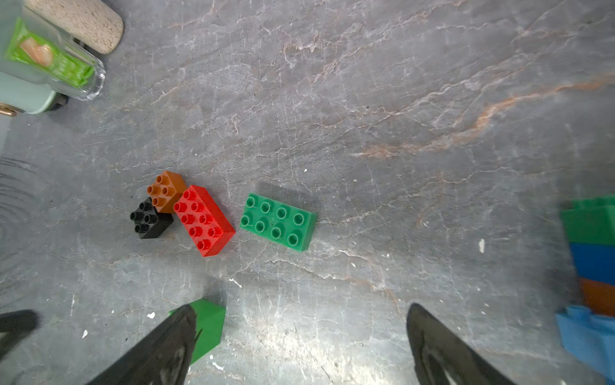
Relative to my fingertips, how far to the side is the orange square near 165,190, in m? 0.148 m left
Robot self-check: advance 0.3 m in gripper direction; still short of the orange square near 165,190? no
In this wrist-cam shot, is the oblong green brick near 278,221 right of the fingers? no
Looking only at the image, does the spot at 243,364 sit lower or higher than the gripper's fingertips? lower
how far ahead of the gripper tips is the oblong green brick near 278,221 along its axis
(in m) roughly 0.093 m
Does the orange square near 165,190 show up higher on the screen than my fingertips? yes
